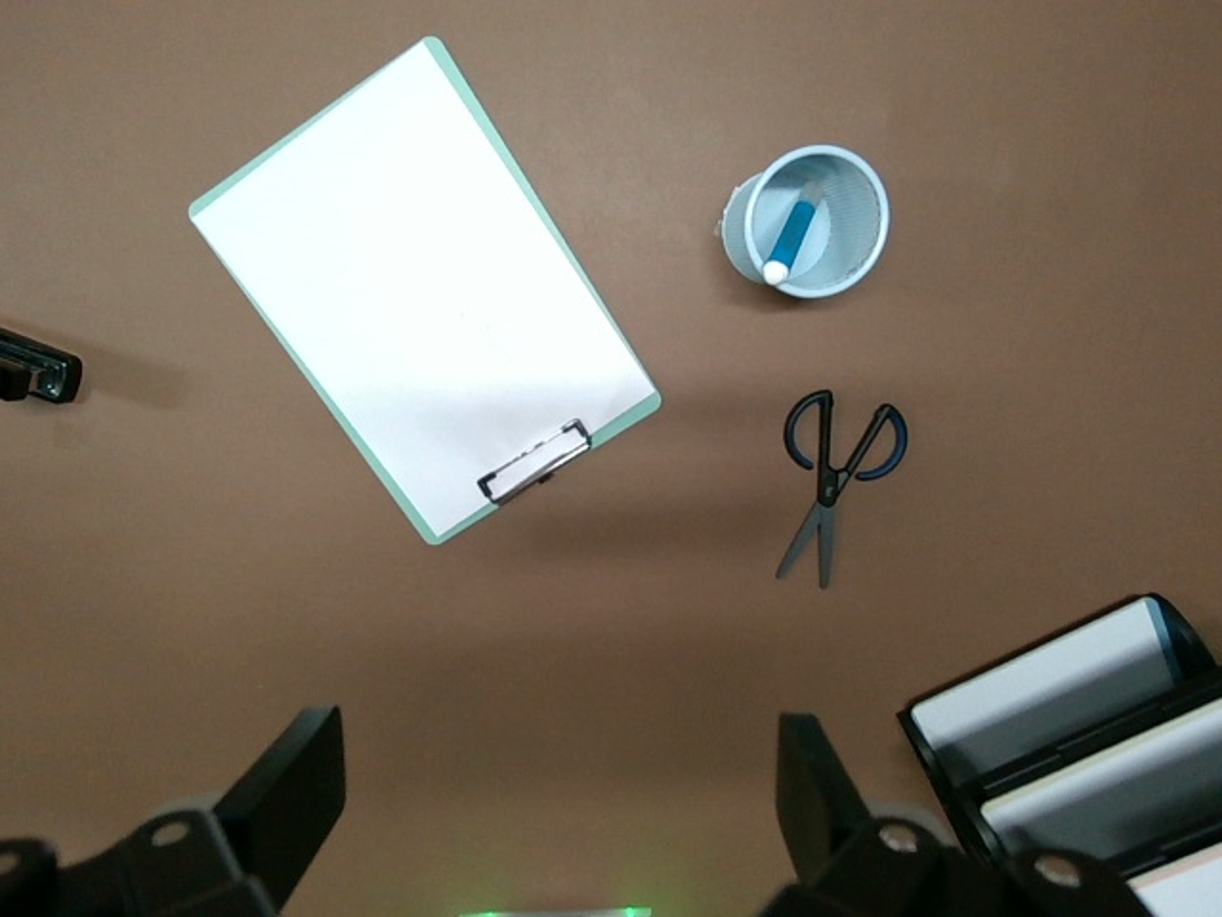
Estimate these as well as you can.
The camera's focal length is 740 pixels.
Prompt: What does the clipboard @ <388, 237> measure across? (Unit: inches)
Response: Approximately 12.1 inches.

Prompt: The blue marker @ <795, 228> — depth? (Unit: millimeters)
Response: Somewhere near 477 millimeters.

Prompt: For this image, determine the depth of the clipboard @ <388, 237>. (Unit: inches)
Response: Looks like 21.3 inches.

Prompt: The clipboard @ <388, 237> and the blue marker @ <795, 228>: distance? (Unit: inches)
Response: approx 11.4 inches

